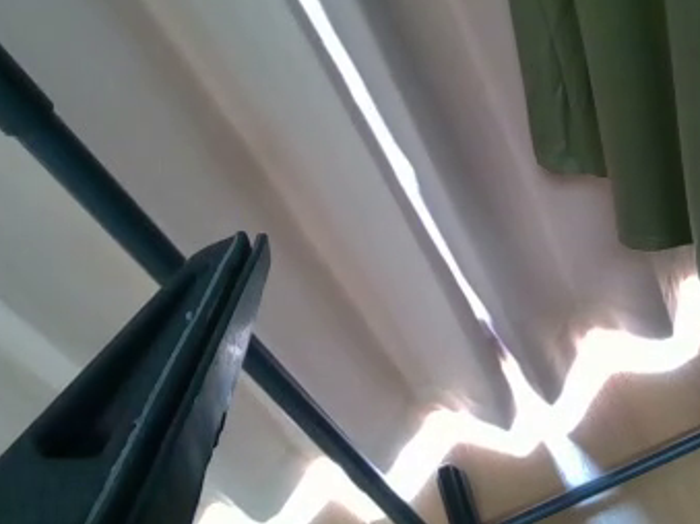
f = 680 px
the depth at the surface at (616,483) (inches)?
roughly 31.5 inches

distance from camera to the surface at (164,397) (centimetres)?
roughly 11.1 centimetres

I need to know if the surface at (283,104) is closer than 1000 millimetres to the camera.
yes

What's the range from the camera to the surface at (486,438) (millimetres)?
roughly 939 millimetres

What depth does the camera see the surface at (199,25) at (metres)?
roughly 0.581 metres

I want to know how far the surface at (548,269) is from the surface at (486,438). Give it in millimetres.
roughly 281 millimetres

